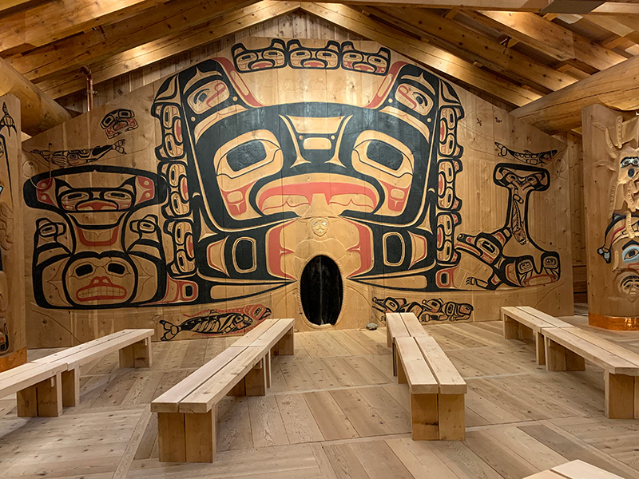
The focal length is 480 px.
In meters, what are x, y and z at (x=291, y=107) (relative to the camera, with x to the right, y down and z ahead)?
(-0.37, -1.78, 6.51)

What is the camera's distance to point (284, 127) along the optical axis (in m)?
6.47

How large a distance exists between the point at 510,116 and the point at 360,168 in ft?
7.55

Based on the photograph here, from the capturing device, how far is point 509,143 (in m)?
6.87

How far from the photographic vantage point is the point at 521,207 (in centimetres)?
687

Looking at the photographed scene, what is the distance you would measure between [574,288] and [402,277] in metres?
3.89

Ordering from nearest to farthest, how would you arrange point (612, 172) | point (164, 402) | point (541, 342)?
point (164, 402) < point (541, 342) < point (612, 172)

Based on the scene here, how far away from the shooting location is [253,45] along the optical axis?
6.48m

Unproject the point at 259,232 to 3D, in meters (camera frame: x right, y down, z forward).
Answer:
(-0.79, -0.09, 6.33)

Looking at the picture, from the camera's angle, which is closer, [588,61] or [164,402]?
[164,402]

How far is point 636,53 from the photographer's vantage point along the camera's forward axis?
596 cm

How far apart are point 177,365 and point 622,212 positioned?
5.32m

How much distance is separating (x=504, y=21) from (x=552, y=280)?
3557 millimetres

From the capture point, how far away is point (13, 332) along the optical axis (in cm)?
455

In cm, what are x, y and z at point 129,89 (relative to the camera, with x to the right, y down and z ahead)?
(-271, -214, 690)

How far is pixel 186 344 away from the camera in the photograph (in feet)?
19.1

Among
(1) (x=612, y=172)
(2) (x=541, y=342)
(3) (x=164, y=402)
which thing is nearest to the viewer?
(3) (x=164, y=402)

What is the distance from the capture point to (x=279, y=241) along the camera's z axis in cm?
637

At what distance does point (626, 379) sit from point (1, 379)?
12.9ft

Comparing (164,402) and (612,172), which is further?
(612,172)

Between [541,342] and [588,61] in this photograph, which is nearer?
[541,342]

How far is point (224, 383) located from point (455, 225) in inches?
185

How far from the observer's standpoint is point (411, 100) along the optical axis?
6772 millimetres
